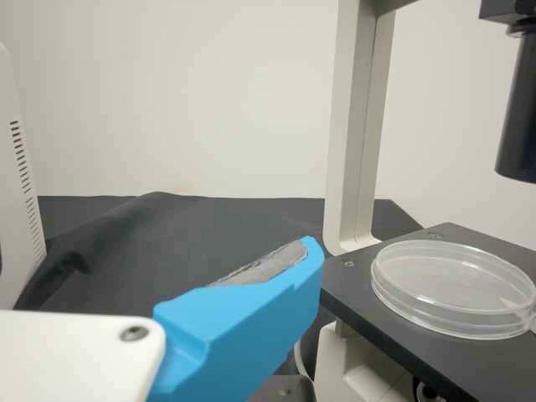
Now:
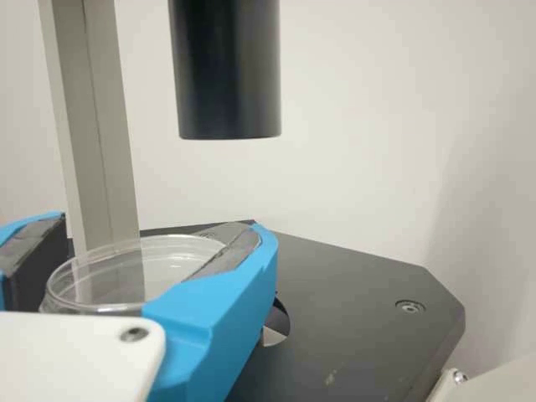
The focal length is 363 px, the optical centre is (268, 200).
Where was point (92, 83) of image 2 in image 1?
[363, 138]
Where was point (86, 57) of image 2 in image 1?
[365, 120]
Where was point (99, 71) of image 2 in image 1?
[369, 130]
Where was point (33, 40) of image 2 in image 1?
[215, 70]
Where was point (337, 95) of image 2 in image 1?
hidden
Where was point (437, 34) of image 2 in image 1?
out of view
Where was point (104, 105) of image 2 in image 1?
[367, 155]
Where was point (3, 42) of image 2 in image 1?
[193, 71]
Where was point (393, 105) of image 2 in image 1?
out of view
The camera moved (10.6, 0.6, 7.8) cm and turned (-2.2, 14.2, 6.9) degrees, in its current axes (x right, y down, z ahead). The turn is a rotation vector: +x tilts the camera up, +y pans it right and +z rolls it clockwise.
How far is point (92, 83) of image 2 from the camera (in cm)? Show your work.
Same point in image 1: (363, 138)
Lens distortion: small
Corrected for the turn = (363, 138) rotated by (2.2, -14.2, -6.9) degrees = (263, 120)
Disparity in x = 263 − 92 = 171 px
Pixels from centre = 263 − 268 = -5 px
Depth = (focal length × move right − pixels from centre × move ahead) / disparity = (363 × 10.6 − (-5) × 7.8) / 171 = (3847.8 − (-39)) / 171 = 3886.8 / 171 = 22.7 cm
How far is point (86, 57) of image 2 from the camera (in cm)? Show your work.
Same point in image 1: (365, 120)
Lens distortion: small
Corrected for the turn = (365, 120) rotated by (2.2, -14.2, -6.9) degrees = (263, 102)
Disparity in x = 263 − 86 = 177 px
Pixels from centre = 263 − 268 = -5 px
Depth = (focal length × move right − pixels from centre × move ahead) / disparity = (363 × 10.6 − (-5) × 7.8) / 177 = (3847.8 − (-39)) / 177 = 3886.8 / 177 = 22.0 cm
